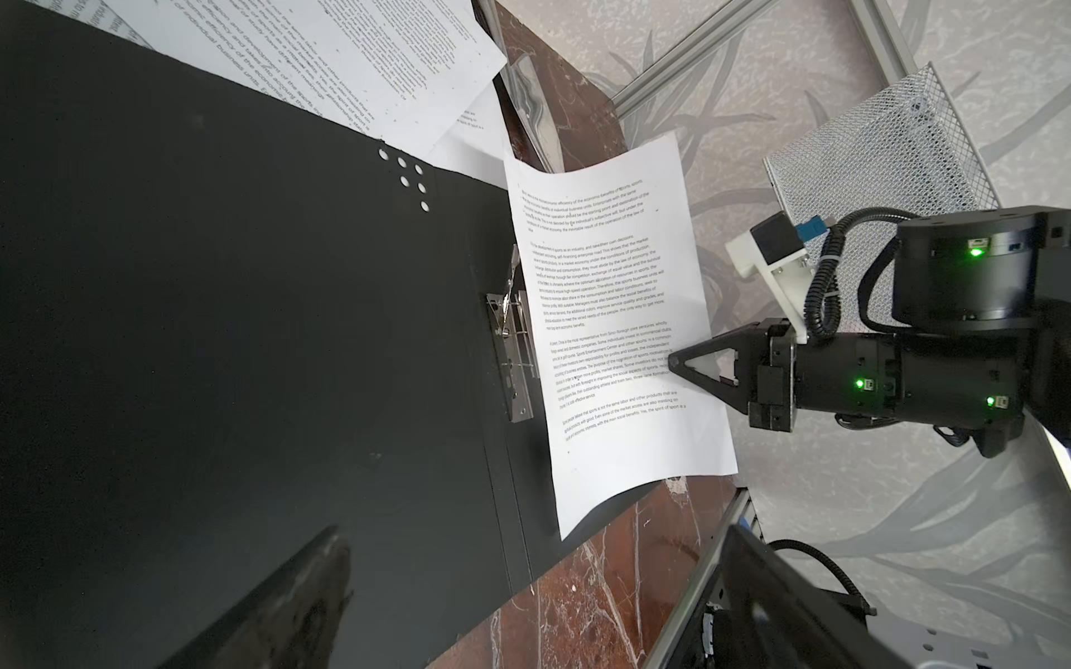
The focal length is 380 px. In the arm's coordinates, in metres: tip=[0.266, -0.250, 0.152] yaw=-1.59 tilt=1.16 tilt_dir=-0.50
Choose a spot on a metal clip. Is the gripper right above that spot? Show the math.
Metal clip: at (514, 347)
Where the gripper would land: (316, 550)
Error right in the image ≈ 0.120 m
Error up in the image ≈ 0.137 m
Image right, in the arm's axes = (cos(yaw), sin(yaw)) = (cos(-1.59), sin(-1.59)) = (-0.019, -1.000)
Image up, in the arm's axes = (-sin(yaw), cos(yaw)) = (1.000, -0.019)
Move = error right * image right + error up * image up = 0.120 * (-0.019, -1.000) + 0.137 * (1.000, -0.019) = (0.135, -0.123) m
New position = tip + move = (0.266, -0.250) + (0.135, -0.123) = (0.401, -0.373) m
Distance to move = sqrt(0.135^2 + (-0.123)^2) = 0.183 m
Lined up (within 0.02 m)? 0.183 >= 0.02, so no
